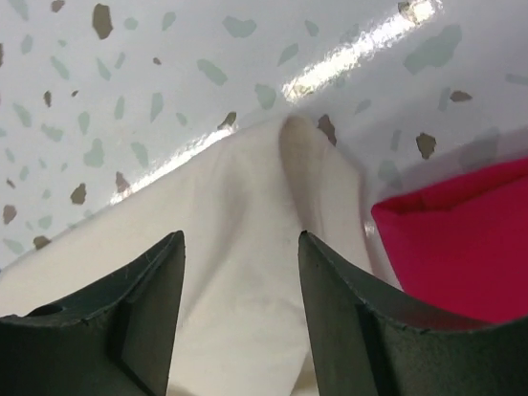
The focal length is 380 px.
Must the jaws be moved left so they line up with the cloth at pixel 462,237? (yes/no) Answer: no
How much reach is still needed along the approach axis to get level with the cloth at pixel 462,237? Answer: 0.013 m
